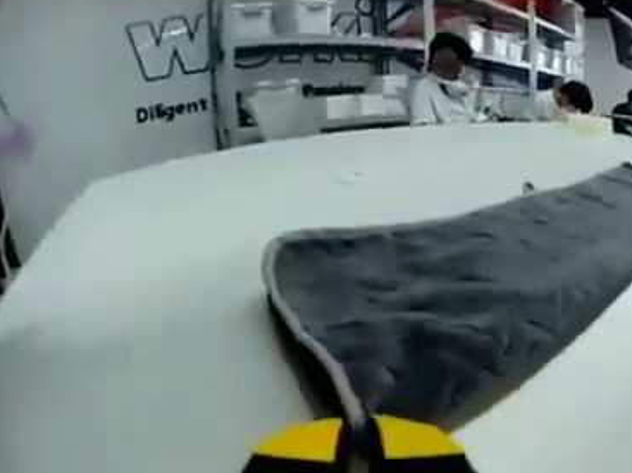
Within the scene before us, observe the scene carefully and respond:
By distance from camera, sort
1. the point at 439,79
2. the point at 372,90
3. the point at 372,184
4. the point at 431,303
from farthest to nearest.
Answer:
the point at 372,90 → the point at 439,79 → the point at 372,184 → the point at 431,303

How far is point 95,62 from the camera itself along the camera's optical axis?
2000 millimetres

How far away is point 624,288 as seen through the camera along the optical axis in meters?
0.20

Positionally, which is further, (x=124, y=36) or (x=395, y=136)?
(x=124, y=36)

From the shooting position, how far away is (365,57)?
3062 mm

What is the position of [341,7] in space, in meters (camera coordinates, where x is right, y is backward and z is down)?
(0.149, -2.805, -2.063)

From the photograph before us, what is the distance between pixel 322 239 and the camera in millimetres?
251

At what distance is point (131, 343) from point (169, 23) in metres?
2.75

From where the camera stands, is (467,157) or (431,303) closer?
(431,303)

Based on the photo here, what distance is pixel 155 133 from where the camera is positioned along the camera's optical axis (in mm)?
2432

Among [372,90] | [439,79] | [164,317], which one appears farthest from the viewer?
[372,90]

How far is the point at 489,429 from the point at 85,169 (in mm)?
2758

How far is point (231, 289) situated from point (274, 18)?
2.42 m

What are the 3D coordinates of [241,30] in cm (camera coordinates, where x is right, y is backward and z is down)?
(-50.8, -198.3, -128.2)

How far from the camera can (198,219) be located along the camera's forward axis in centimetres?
46.5

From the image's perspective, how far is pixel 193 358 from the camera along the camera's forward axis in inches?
8.13

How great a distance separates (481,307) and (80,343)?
280mm

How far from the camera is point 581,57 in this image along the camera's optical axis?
3994mm

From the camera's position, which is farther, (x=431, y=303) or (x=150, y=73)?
(x=150, y=73)

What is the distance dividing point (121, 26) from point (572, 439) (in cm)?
292.9

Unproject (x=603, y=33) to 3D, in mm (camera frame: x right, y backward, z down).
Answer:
(4373, -3739, -3413)

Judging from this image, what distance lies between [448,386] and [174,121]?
2754 mm

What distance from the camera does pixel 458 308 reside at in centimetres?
17.6
